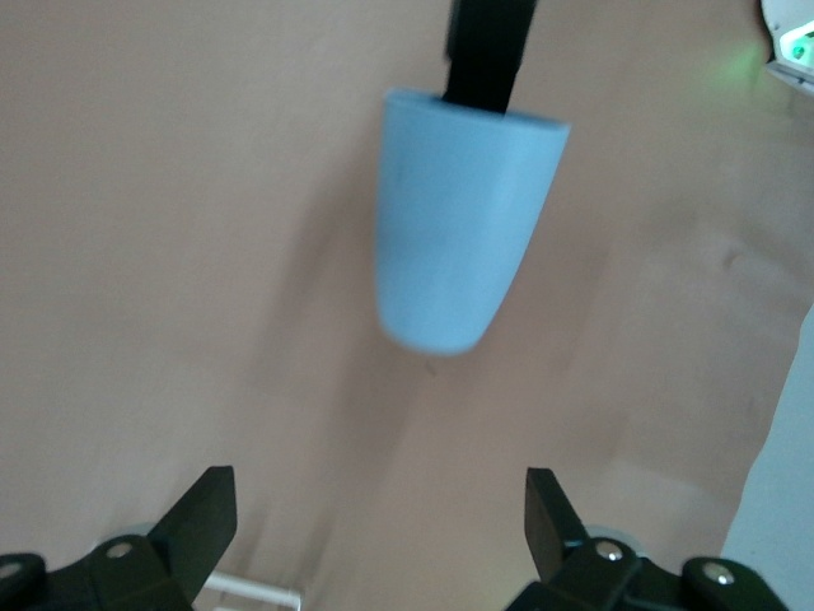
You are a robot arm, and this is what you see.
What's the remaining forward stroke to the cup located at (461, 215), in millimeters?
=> around 38 mm
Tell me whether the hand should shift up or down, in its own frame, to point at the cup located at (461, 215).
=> up
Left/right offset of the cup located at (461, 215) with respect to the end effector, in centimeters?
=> 3.0 cm right
